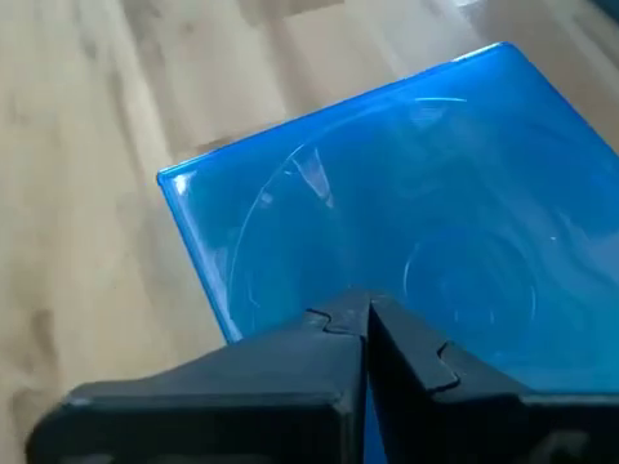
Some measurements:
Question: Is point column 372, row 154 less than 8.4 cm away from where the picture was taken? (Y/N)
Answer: N

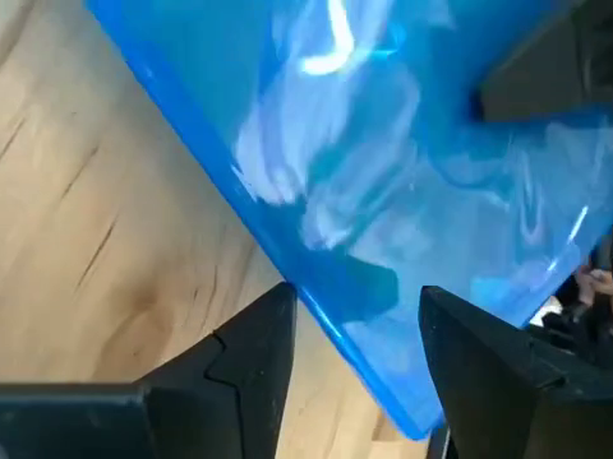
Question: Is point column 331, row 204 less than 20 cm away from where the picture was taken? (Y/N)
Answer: Y

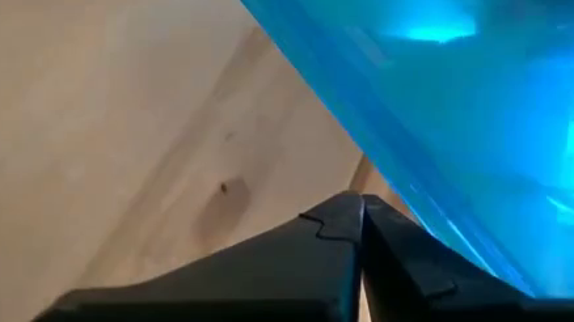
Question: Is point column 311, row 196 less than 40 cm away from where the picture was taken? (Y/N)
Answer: Y

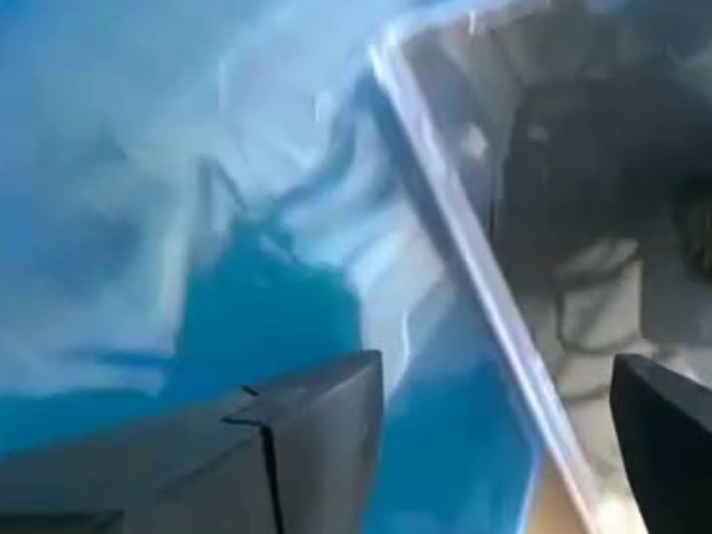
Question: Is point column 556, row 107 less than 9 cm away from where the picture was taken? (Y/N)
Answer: N

